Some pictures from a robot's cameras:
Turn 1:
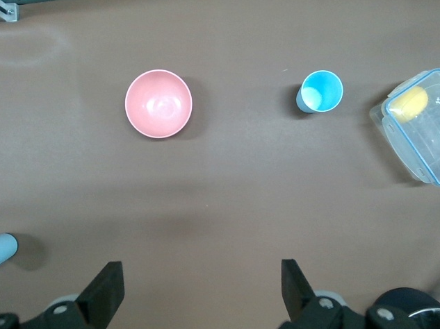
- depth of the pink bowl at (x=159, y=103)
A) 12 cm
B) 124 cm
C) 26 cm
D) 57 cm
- D) 57 cm
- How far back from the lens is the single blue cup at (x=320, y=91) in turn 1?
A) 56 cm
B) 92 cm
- A) 56 cm
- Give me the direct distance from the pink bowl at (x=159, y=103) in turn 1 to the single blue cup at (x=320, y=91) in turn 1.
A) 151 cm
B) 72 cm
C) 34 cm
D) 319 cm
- C) 34 cm
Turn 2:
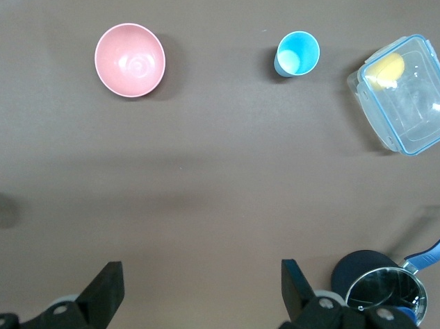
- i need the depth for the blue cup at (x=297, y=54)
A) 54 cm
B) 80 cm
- A) 54 cm
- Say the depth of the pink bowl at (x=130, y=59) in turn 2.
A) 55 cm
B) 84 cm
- A) 55 cm
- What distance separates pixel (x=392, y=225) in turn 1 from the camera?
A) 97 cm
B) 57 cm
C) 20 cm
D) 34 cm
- B) 57 cm
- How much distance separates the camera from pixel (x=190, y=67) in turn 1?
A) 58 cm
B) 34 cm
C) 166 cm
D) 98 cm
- A) 58 cm
